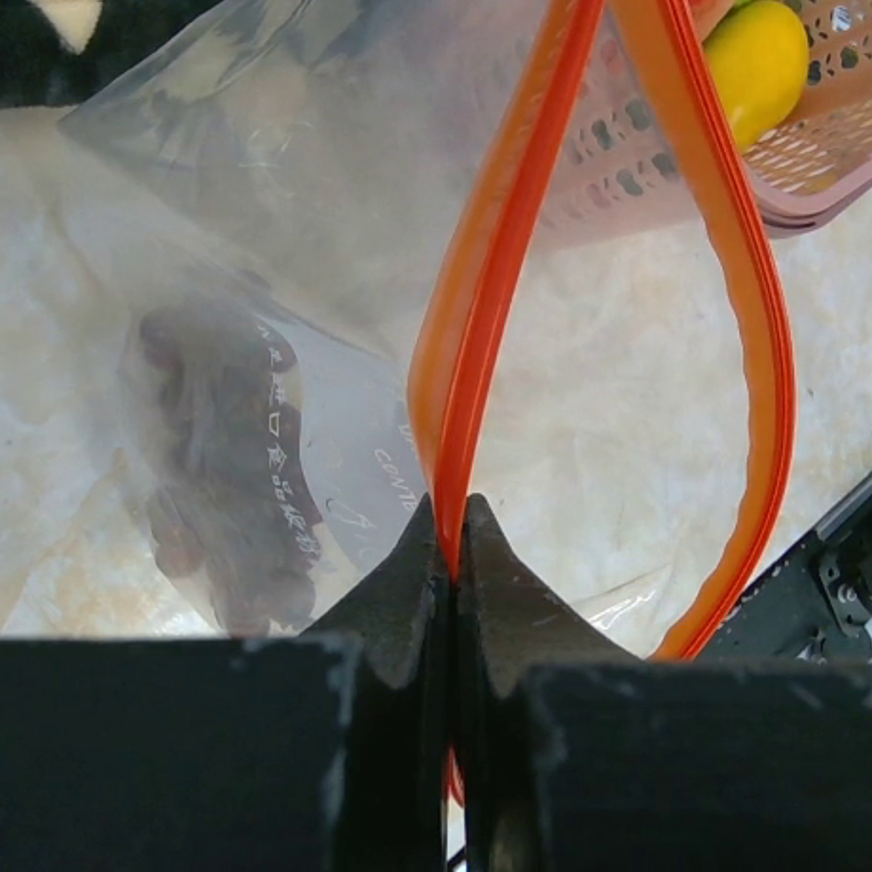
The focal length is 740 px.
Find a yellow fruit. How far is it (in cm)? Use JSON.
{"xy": [757, 52], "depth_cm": 42.3}
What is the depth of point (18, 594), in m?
0.302
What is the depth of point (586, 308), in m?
0.439
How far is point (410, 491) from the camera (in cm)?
37.6
